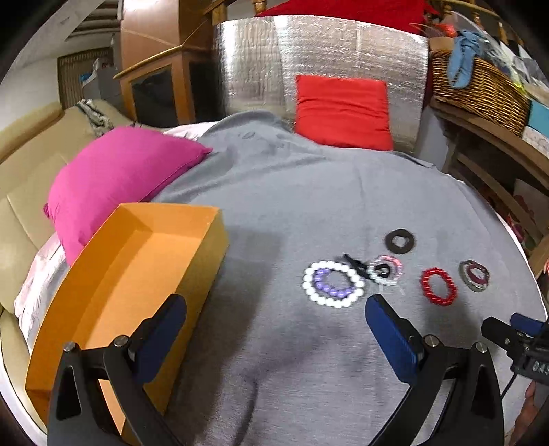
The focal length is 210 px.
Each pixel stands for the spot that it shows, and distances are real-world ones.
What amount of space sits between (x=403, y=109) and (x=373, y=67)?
24.2 cm

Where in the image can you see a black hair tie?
(399, 241)

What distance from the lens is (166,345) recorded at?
0.078 m

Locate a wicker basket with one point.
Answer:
[477, 85]

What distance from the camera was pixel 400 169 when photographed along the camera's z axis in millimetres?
502

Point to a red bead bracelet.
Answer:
[439, 286]

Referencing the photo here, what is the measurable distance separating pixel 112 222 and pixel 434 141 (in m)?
1.316

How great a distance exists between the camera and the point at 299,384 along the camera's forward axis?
0.159 metres

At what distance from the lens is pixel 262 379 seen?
164 millimetres

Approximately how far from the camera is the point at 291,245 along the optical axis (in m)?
0.295

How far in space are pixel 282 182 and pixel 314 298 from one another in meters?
0.277

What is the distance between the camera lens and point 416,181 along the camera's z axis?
448 millimetres

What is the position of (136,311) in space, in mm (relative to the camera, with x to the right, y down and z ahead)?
(-173, 96, 213)

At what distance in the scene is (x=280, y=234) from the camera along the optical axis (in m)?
0.313

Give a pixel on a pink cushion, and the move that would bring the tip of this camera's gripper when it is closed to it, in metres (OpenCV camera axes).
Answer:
(116,178), offset (-0.302, -0.145, 0.182)

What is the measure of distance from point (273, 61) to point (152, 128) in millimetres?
636

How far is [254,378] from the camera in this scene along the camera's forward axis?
166 mm

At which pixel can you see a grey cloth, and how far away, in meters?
(308, 192), 0.400 meters

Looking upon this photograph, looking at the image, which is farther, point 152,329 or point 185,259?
point 185,259

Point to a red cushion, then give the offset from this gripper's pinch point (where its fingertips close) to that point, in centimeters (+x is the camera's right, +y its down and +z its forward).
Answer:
(343, 111), offset (27.6, -53.0, 57.4)

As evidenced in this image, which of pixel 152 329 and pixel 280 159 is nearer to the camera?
pixel 152 329

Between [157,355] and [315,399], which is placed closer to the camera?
[157,355]

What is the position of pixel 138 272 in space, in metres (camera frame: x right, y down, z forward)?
(-0.196, 0.053, 0.258)
